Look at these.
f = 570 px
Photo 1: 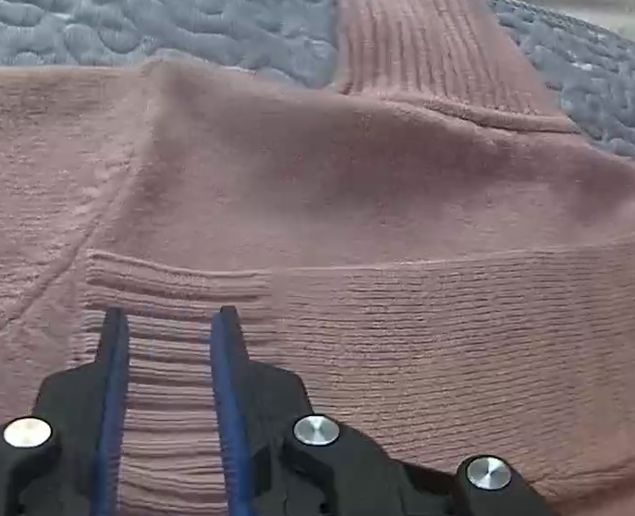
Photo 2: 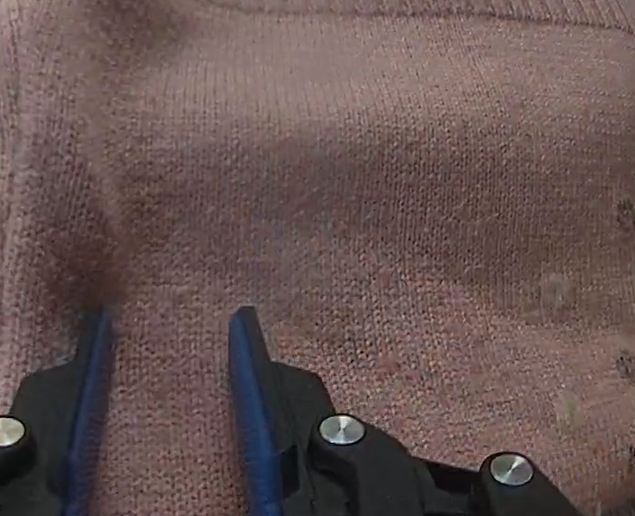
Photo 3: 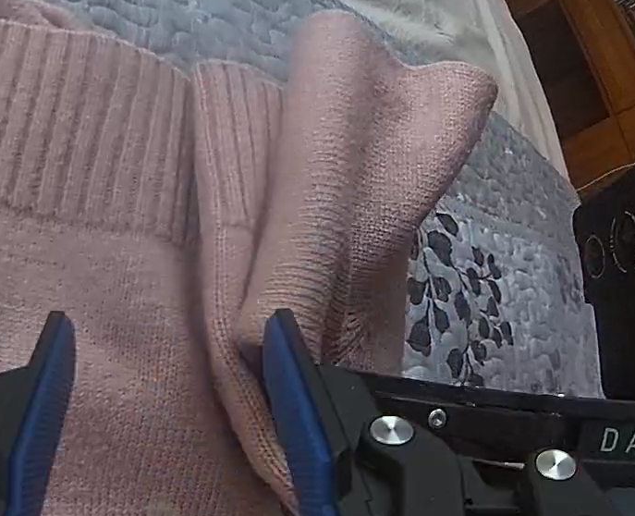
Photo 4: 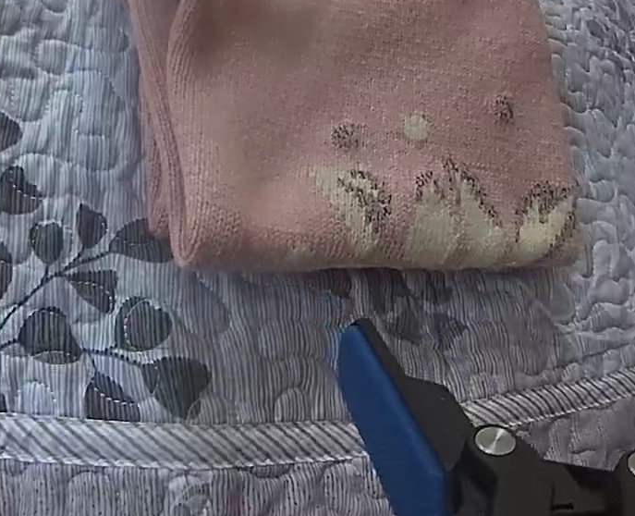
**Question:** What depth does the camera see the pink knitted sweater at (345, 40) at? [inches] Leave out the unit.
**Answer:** 9.4

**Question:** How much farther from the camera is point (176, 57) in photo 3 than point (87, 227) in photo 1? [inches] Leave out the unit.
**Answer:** 3.9

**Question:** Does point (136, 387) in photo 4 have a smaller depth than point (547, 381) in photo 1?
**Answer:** yes

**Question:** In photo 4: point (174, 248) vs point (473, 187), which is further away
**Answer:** point (473, 187)

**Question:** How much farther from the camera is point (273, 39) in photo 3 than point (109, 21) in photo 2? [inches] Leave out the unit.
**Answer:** 9.0

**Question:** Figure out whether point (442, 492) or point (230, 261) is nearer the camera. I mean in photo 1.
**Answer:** point (442, 492)

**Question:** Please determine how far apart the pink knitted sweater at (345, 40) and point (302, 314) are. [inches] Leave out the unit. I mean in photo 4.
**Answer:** 4.7

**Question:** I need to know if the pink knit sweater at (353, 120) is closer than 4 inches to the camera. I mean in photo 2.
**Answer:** no

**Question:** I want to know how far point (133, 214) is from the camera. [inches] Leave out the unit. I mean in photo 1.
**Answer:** 8.2

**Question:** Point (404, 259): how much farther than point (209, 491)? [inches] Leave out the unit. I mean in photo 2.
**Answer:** 1.9

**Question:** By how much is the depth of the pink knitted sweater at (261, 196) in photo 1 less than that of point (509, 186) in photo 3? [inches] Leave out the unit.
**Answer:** 14.0

